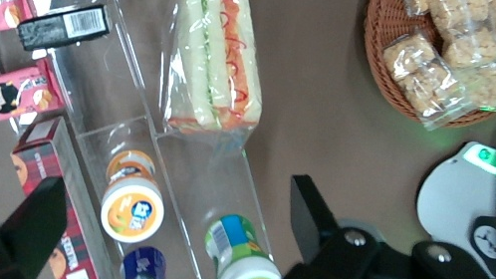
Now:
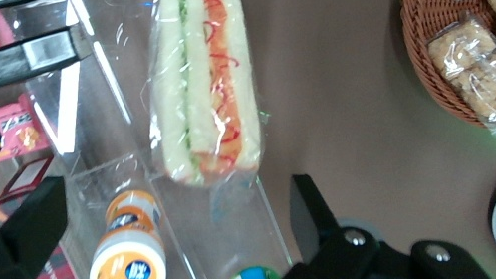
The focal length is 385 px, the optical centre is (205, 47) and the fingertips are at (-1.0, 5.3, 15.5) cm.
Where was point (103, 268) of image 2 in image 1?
[113, 205]
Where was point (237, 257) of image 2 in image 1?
[219, 206]
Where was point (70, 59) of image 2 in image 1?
[101, 32]
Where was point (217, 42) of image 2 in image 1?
[230, 29]
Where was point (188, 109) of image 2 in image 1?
[210, 75]
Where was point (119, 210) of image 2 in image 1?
[122, 164]
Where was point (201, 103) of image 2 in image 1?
[219, 72]
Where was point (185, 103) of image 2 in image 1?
[208, 71]
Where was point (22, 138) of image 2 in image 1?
[36, 98]
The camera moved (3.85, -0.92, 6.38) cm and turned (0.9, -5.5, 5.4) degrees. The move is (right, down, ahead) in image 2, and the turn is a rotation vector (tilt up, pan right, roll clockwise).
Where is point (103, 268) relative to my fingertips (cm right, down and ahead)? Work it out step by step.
Same point in image 1: (113, 205)
Lens distortion: small
With the camera's turn undone = (113, 205) rotated by (-0.9, 5.5, -5.4) degrees = (166, 216)
Shift in x = 166 - 103 = 63 px
Pixels from centre = 166 - 205 = -39 px
Depth = (focal length * move right - pixels from centre * move ahead) / shift = (385 * 3.85 - (-39) * 6.38) / 63 = (1482.25 - (-248.82)) / 63 = 1731.07 / 63 = 27.5 cm
Right of the camera ~ -7.4 cm
Down from the camera ~ 16.0 cm
Offset = (right, down, depth) - fingertips = (-7.4, 16.0, 27.5) - (-1.0, 5.3, 15.5) = (-6.4, 10.7, 12.0) cm
Would the fingertips close on that exact spot? no
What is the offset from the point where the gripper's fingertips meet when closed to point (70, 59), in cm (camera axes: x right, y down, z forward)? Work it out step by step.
Same point in image 1: (101, 32)
Lens distortion: small
With the camera's turn undone = (101, 32) rotated by (-0.9, 5.5, -5.4) degrees = (139, 46)
Shift in x = 139 - 70 = 69 px
Pixels from centre = 139 - 205 = -66 px
Depth = (focal length * move right - pixels from centre * move ahead) / shift = (385 * 3.85 - (-66) * 6.38) / 69 = (1482.25 - (-421.08)) / 69 = 1903.33 / 69 = 27.6 cm
Right of the camera = (x - centre x) * depth / focal length = (70 - 205) * 27.6 / 385 = -9.7 cm
Down from the camera = (y - centre y) * depth / focal length = (59 - 47) * 27.6 / 385 = 0.9 cm
Offset = (right, down, depth) - fingertips = (-9.7, 0.9, 27.6) - (-1.0, 5.3, 15.5) = (-8.7, -4.4, 12.1) cm
Would the fingertips close on that exact spot? no
